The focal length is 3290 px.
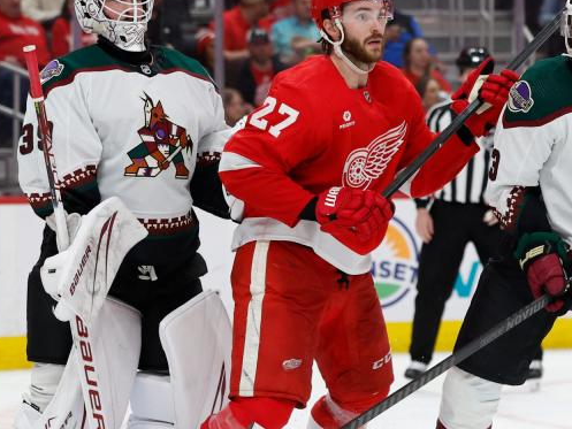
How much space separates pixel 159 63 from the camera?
6.83 meters

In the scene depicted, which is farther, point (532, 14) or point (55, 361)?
point (532, 14)

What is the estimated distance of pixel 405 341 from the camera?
45.8 feet

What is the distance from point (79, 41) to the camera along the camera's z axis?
13328 millimetres

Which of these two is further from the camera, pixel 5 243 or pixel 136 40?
pixel 5 243

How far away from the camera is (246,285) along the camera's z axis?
21.7 feet

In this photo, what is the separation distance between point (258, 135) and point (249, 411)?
54cm

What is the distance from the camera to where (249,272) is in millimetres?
6611

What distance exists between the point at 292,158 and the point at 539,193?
0.59 metres

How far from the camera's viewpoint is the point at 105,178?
6.74m

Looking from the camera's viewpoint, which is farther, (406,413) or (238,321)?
(406,413)

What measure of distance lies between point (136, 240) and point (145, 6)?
535mm

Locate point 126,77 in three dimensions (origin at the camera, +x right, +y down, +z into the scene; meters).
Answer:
(-0.32, -0.28, 6.69)

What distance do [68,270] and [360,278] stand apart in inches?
31.5

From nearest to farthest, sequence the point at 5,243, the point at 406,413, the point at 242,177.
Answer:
the point at 242,177, the point at 406,413, the point at 5,243

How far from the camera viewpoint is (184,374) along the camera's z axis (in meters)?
6.76

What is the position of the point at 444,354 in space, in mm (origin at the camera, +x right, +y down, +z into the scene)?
(654, 579, 13545)

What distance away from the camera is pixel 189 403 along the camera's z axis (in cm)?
682

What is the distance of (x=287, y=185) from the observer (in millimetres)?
6368

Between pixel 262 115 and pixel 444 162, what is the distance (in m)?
0.62

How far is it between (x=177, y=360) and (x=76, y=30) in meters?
6.63

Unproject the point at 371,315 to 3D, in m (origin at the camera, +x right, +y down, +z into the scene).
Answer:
(0.18, 0.21, 6.93)

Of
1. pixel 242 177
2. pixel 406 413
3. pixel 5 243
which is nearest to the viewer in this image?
pixel 242 177
